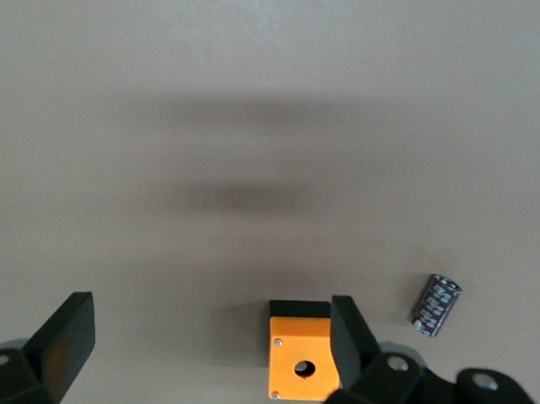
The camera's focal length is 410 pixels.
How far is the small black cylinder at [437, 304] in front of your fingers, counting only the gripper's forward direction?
Approximately 25.2 cm
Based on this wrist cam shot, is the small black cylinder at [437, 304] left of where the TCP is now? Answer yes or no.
No
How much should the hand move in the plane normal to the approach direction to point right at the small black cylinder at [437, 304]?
Right: 22.2 cm, down: 12.7 cm
